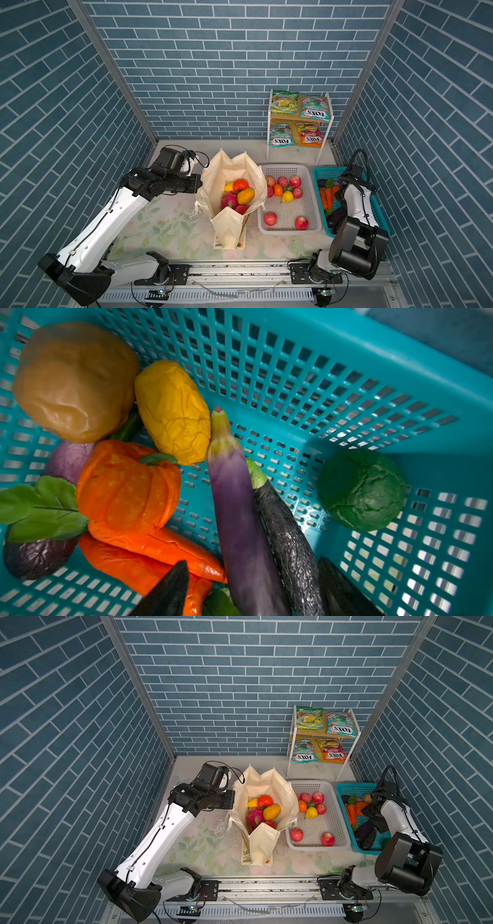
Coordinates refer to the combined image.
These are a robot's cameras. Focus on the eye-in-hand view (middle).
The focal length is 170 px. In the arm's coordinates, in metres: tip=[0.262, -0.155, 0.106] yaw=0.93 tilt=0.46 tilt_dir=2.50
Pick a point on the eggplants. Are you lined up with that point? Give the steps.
Eggplants: pixel (240, 508)
Going straight down, the gripper lands at: (249, 537)
Error right in the image ≈ -0.006 m
Error up in the image ≈ 0.021 m
Image right, in the arm's axes = (cos(yaw), sin(yaw)) = (cos(0.93), sin(0.93)) = (0.598, 0.802)
Image up, in the arm's axes = (-sin(yaw), cos(yaw)) = (-0.802, 0.598)
Move = error right × image right + error up × image up = -0.006 × (0.598, 0.802) + 0.021 × (-0.802, 0.598) = (-0.020, 0.008) m
Target = tip + move = (0.262, -0.155) + (-0.020, 0.008) = (0.242, -0.147) m
Length of the move = √((-0.020)² + 0.008²) = 0.022 m
Lined up (within 0.02 m)? 0.022 ≥ 0.02, so no
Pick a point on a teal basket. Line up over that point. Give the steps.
Teal basket: pixel (347, 360)
Going straight down, the gripper lands at: (249, 537)
Error right in the image ≈ 0.050 m
Error up in the image ≈ 0.101 m
Image right, in the arm's axes = (cos(yaw), sin(yaw)) = (cos(0.93), sin(0.93)) = (0.598, 0.802)
Image up, in the arm's axes = (-sin(yaw), cos(yaw)) = (-0.802, 0.598)
Move = error right × image right + error up × image up = 0.050 × (0.598, 0.802) + 0.101 × (-0.802, 0.598) = (-0.051, 0.100) m
Target = tip + move = (0.262, -0.155) + (-0.051, 0.100) = (0.211, -0.055) m
Length of the move = √((-0.051)² + 0.100²) = 0.112 m
Lined up to begin with (within 0.02 m)? 0.112 ≥ 0.02, so no
